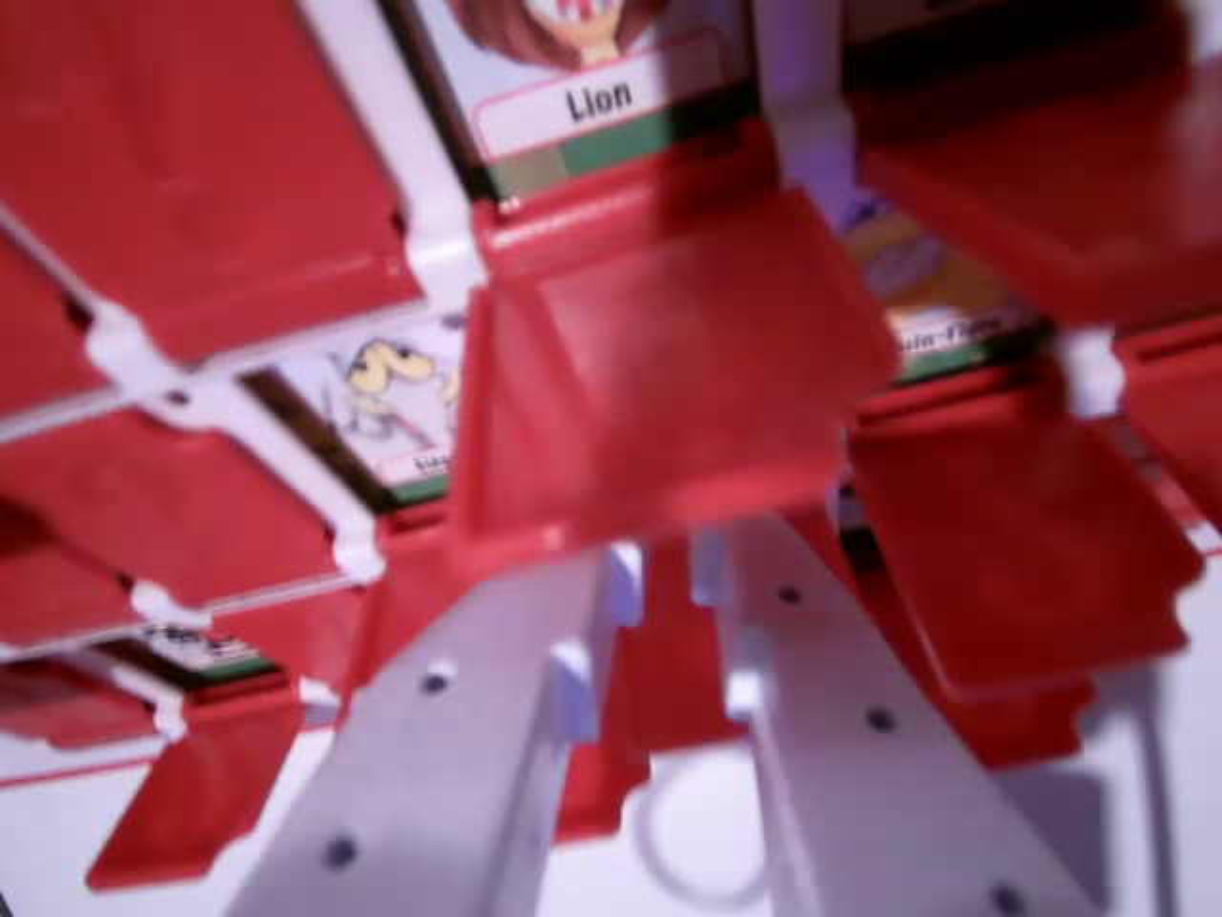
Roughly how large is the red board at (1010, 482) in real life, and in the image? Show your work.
Actual size ≈ 3.6 cm
Endpoints: (966, 375), (1090, 671)
Size in pixels = √((1090 − 966)² + (671 − 375)²) = 321 px
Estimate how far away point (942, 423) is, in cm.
8.1
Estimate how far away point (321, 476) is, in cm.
8.1
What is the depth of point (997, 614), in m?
0.065
